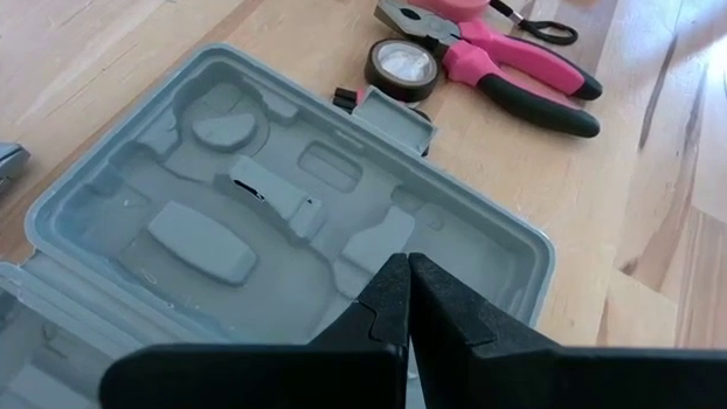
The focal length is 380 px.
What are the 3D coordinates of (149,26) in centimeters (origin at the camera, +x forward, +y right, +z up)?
(21.8, -12.4, 10.3)

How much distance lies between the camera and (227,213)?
0.182 m

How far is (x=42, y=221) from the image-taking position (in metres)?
0.148

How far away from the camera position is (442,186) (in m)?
0.199

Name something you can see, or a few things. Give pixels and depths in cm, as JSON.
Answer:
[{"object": "tape roll", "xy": [403, 66], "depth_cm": 23.1}]

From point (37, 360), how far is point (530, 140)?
0.898 ft

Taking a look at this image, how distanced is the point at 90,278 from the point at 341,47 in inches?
7.30

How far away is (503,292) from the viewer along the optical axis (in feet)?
0.651

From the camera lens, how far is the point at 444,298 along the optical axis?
7.6 centimetres

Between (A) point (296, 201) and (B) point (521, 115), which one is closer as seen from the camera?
(A) point (296, 201)

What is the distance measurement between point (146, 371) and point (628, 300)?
249mm

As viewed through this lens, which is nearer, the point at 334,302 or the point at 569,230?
the point at 334,302

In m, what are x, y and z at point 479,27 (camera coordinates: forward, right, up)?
(0.248, 0.076, 0.116)

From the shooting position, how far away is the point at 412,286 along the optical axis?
3.38 inches

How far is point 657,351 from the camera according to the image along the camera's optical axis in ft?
0.115

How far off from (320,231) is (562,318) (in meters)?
0.137

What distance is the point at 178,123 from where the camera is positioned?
0.186 meters

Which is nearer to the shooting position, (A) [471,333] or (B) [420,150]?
(A) [471,333]
